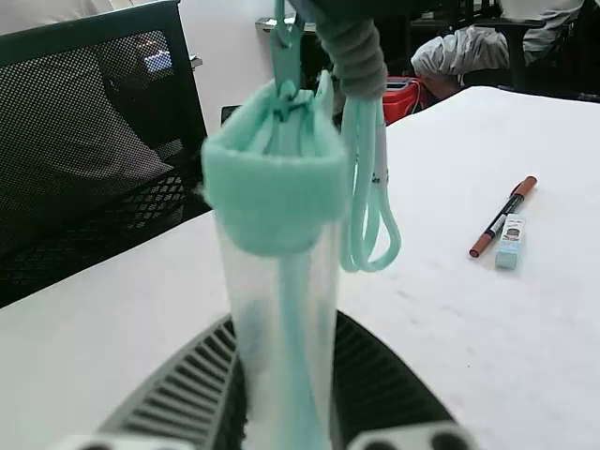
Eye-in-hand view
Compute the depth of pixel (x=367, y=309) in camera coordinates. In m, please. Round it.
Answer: 0.34
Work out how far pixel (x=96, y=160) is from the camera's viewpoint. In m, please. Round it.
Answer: 0.78
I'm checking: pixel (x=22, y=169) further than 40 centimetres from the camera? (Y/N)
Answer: Y
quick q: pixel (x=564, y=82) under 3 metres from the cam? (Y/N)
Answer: Y
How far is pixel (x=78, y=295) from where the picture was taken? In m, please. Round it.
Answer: 0.41
